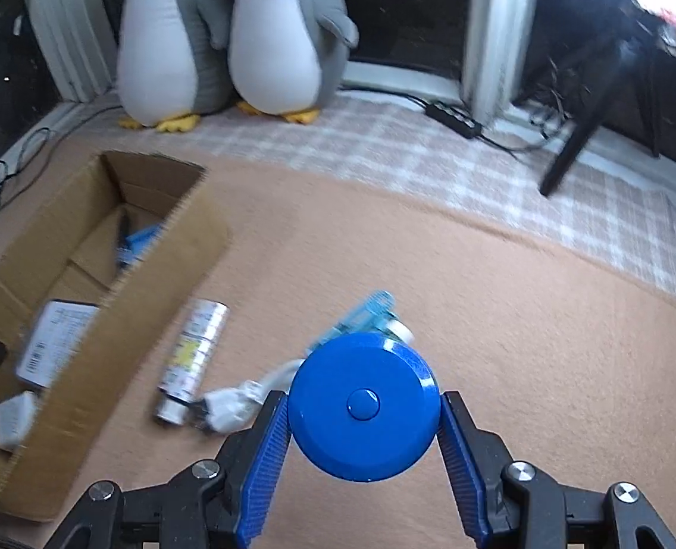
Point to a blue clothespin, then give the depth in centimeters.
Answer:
[360, 311], 20.1 centimeters

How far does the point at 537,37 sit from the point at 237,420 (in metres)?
0.418

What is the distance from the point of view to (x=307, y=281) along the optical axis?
0.800 feet

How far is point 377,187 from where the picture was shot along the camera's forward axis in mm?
294

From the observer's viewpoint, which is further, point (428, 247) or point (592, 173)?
point (592, 173)

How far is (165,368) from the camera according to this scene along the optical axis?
214mm

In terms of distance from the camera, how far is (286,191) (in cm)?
30.2

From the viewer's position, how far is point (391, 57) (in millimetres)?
393

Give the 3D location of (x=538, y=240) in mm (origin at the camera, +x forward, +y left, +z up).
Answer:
(249, -151, 29)

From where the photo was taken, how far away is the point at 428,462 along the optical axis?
0.169 m

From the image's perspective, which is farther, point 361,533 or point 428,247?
point 428,247

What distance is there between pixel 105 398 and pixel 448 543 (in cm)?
21.3

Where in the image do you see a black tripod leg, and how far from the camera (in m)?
(587,129), 0.233 m

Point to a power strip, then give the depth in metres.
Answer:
(452, 115), 0.344 metres

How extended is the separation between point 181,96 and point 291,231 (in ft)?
0.859

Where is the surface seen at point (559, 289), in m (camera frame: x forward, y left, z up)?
(0.222, -0.153, -0.008)

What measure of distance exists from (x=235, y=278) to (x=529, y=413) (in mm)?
209

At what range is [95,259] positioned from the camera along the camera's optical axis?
27.3 centimetres

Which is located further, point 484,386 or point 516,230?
point 516,230

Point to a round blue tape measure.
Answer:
(363, 407)

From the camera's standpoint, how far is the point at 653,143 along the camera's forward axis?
0.938 ft

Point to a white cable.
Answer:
(236, 398)

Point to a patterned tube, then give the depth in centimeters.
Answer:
(194, 357), 20.9 centimeters
